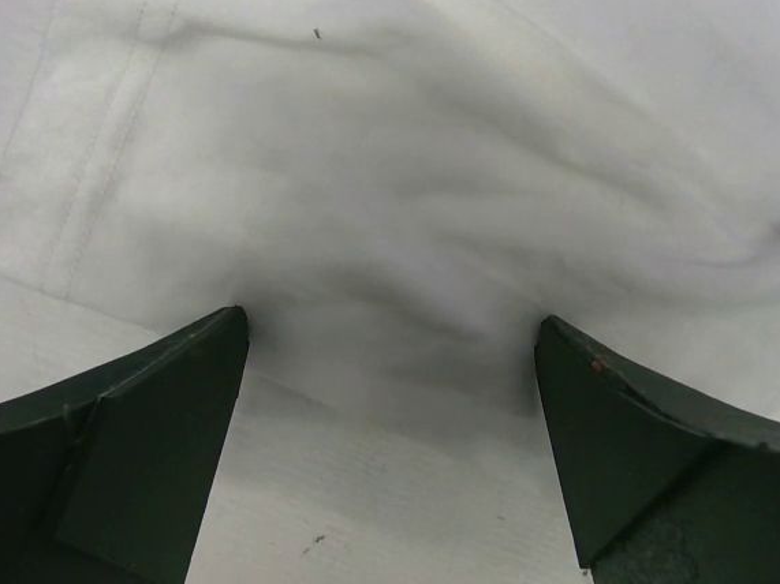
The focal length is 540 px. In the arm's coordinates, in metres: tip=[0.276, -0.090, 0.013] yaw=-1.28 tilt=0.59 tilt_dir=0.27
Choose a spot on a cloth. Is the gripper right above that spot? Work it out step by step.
Cloth: at (407, 143)
Where the gripper would land: (389, 324)
Error right in the picture: about 0.005 m
Error up in the picture: about 0.049 m
Picture right, in the arm's axes = (cos(yaw), sin(yaw)) = (cos(-1.28), sin(-1.28)) = (0.287, -0.958)
Picture up, in the arm's axes = (-sin(yaw), cos(yaw)) = (0.958, 0.287)
Move = error right * picture right + error up * picture up = 0.005 * (0.287, -0.958) + 0.049 * (0.958, 0.287) = (0.048, 0.009) m
New position = tip + move = (0.276, -0.090) + (0.048, 0.009) = (0.324, -0.081) m
Distance to move = sqrt(0.048^2 + 0.009^2) = 0.049 m
Lined up (within 0.02 m)? 0.049 >= 0.02, so no
